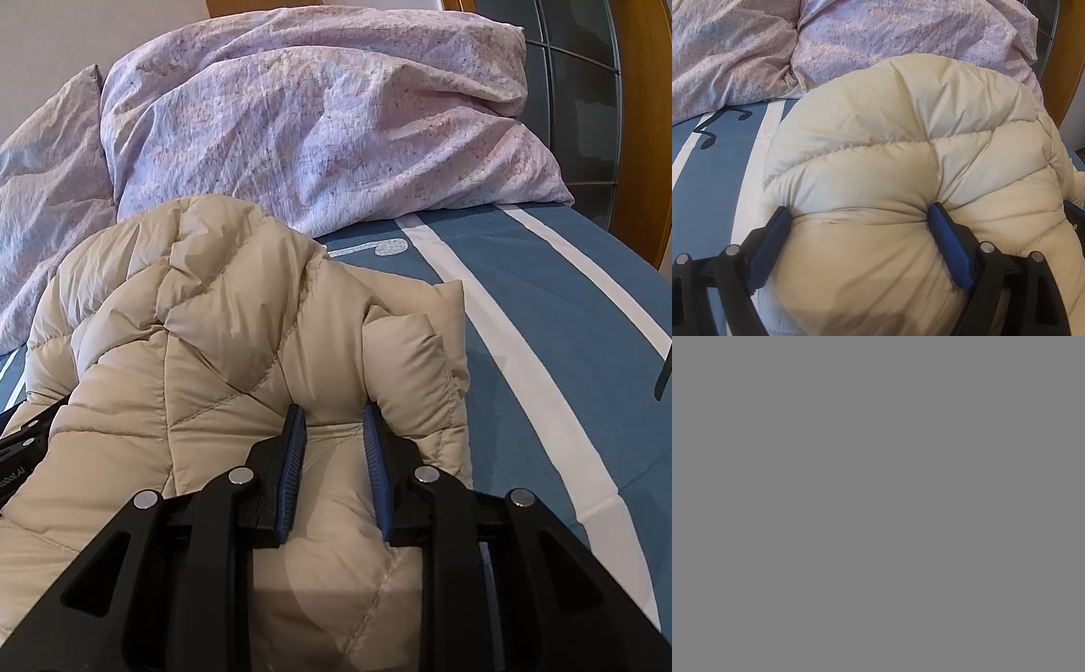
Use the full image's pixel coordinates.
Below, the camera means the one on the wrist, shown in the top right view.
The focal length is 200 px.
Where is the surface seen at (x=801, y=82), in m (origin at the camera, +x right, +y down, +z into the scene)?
(-0.117, -0.132, 0.271)

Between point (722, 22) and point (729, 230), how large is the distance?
11.44 inches

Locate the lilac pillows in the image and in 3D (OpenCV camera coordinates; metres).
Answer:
[732, 37], at (-0.221, -0.200, 0.193)

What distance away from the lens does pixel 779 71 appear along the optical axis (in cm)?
25.9

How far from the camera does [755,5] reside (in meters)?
0.179

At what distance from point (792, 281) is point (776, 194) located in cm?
4.9

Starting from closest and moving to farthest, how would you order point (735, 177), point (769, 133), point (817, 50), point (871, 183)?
point (871, 183) < point (735, 177) < point (769, 133) < point (817, 50)

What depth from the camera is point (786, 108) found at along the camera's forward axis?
0.850 ft

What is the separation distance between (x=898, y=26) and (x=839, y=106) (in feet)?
0.716

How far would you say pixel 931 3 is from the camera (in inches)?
8.31

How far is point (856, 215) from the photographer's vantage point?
0.096 meters

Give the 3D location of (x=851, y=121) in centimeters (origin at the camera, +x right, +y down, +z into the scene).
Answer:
(-1.4, -2.4, 9.9)

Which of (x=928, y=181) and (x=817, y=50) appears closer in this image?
(x=928, y=181)

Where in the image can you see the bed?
(683, 180)

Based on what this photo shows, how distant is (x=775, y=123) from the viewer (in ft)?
0.762

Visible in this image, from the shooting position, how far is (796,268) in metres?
0.081

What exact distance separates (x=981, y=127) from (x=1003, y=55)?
0.267m

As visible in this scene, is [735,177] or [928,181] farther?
[735,177]

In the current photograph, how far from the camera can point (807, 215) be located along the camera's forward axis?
10.0 cm
